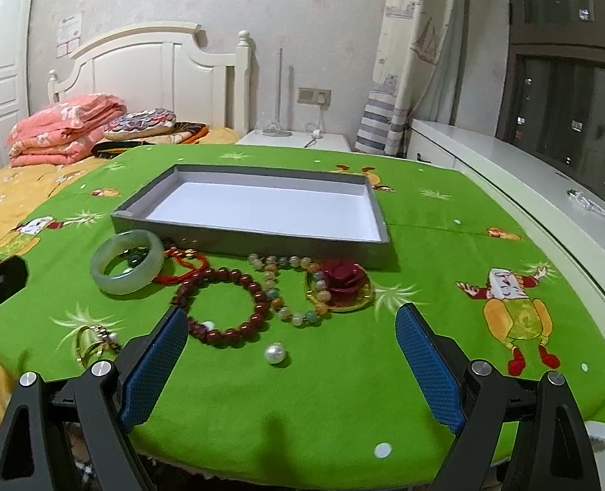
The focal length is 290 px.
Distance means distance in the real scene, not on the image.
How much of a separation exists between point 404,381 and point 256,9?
1.656 metres

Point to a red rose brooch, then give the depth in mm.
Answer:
[342,282], 233 mm

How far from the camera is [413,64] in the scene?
0.801m

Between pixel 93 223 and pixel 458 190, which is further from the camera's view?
pixel 458 190

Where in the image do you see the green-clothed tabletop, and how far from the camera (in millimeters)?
[455, 280], 268 millimeters

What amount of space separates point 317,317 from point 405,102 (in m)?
0.960

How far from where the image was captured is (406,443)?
0.447 feet

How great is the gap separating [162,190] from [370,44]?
1.385 metres

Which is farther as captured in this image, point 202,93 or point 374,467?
point 202,93

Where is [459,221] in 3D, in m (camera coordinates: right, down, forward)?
(0.226, -0.032, 0.373)

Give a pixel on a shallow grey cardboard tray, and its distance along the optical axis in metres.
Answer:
(244, 245), 0.268 metres

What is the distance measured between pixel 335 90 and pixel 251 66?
467 millimetres

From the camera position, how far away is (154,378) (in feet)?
0.251

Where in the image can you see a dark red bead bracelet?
(223, 305)

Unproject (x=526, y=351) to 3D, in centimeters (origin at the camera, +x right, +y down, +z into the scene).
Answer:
(19.9, 9.6, 18.6)

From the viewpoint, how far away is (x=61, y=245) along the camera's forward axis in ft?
0.863

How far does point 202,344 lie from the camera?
0.629 ft

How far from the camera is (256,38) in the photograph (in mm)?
1221

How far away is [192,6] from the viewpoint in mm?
1103

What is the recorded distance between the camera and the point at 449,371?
72mm

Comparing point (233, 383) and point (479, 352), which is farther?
point (479, 352)
